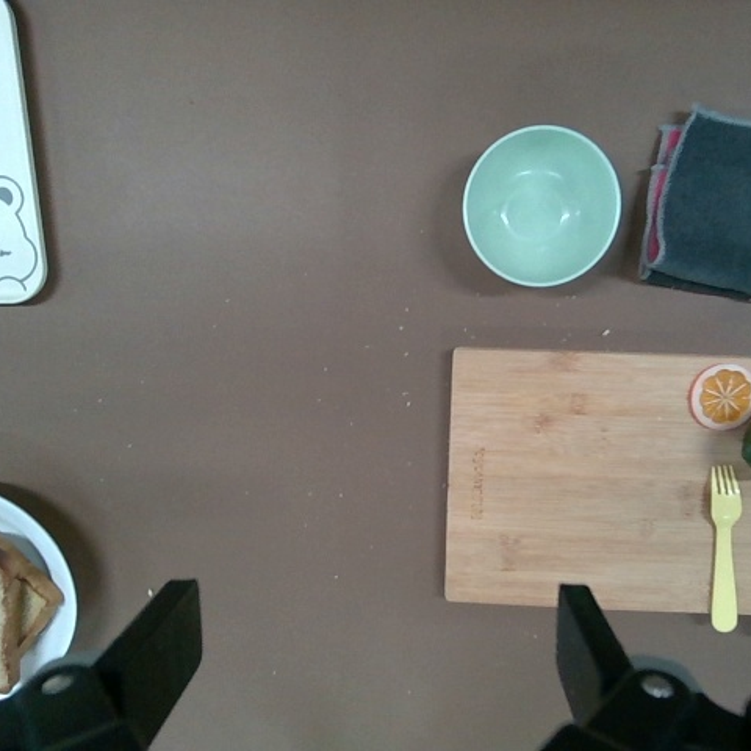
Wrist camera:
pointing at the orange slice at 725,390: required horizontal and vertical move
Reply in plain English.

The gripper is lined up with the orange slice at 725,390 once it moves 0.27 meters to the right and 0.01 meters up.

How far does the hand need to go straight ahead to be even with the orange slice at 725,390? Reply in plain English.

Projected onto the approach axis, the distance from the fingertips to the orange slice at 725,390 comes to 0.35 meters.

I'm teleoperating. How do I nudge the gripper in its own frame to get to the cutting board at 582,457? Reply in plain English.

Using the gripper's own axes, the move from the fingertips to the cutting board at 582,457 is 0.15 meters to the right, 0.05 meters down and 0.37 meters forward.

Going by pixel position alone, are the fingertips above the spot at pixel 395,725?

Yes.

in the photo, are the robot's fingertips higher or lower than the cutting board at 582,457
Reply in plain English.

The robot's fingertips are lower in the photo.

